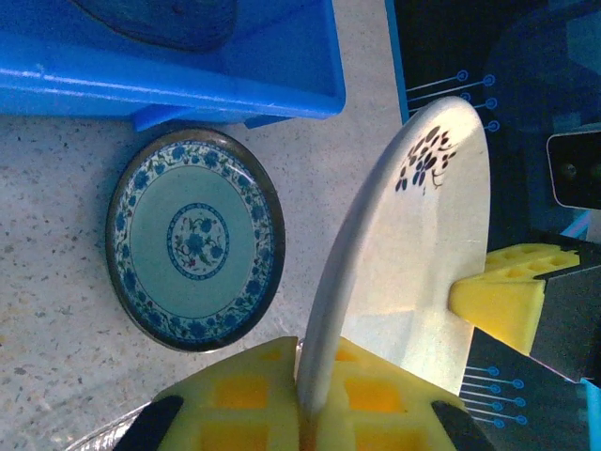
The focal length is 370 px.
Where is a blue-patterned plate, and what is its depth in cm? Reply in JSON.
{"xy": [194, 225], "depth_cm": 25.6}
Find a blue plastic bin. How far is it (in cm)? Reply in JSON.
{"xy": [66, 66], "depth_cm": 10.7}
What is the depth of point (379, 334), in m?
0.138
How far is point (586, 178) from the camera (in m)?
0.188
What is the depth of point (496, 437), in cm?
69.1
